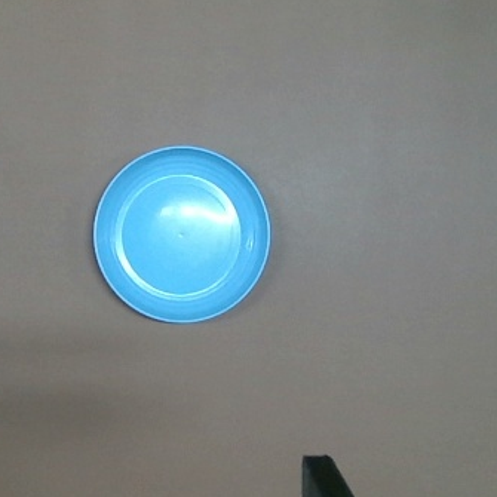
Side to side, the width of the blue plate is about 0.197 m.
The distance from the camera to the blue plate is 0.661 m.
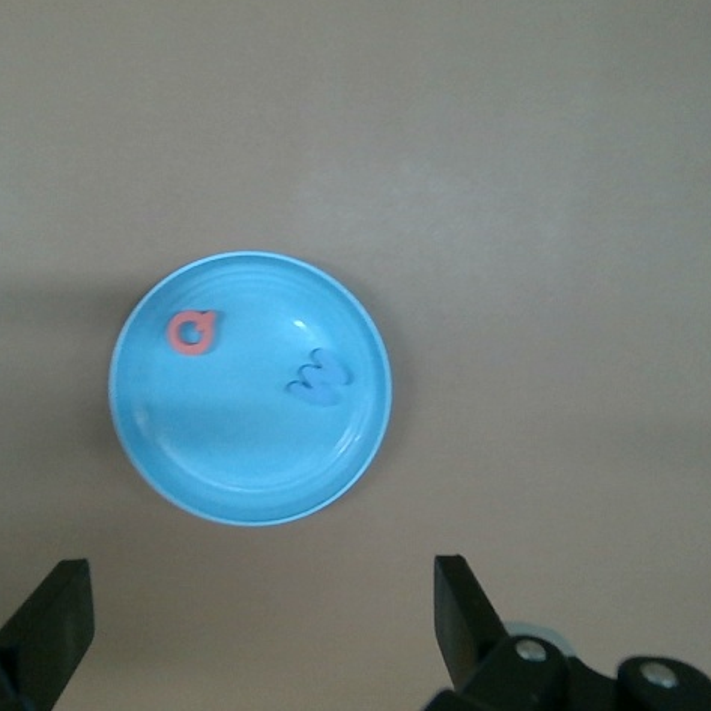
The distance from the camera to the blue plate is 0.427 m.
